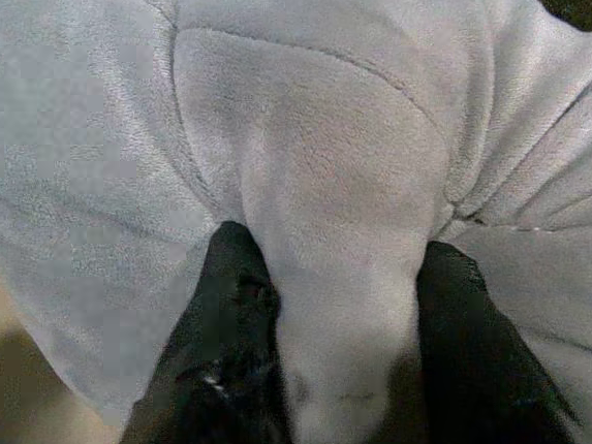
| the surface at (326, 76) depth estimate | 6.9 cm |
| the surface at (284, 268)/the surface at (42, 221) closer to camera | the surface at (284, 268) |
| Euclidean the surface at (365, 178)–the surface at (370, 90) | 1.4 cm |
| the surface at (365, 178) compared to the surface at (538, 43), nearer | the surface at (365, 178) |
